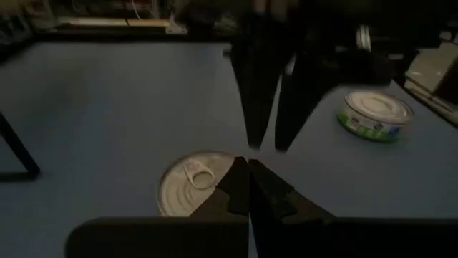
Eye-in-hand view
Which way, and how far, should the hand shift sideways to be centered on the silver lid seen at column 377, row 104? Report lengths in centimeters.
right 18.4 centimeters
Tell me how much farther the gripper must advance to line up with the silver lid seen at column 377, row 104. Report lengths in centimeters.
approximately 20.2 centimeters
